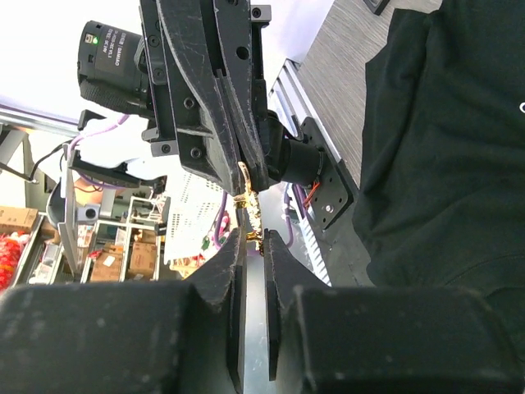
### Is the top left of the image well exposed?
No, the top left is very bright and looks washed out.

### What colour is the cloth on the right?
Black

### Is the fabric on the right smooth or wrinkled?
Wrinkled

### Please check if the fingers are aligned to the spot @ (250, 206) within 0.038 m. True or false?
True.

